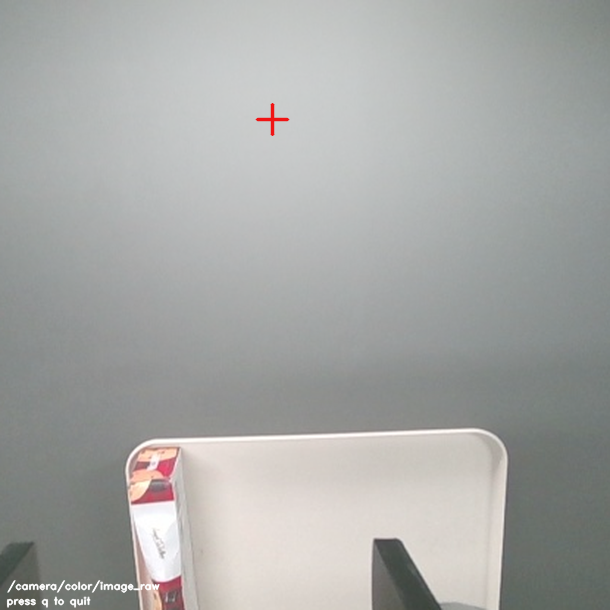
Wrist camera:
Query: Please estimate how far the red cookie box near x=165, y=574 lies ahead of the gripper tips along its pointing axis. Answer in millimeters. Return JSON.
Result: {"estimate_mm": 322}
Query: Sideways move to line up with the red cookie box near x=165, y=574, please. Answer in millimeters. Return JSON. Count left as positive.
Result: {"left_mm": 57}
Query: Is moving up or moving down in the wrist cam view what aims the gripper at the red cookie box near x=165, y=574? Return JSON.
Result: {"estimate": "down"}
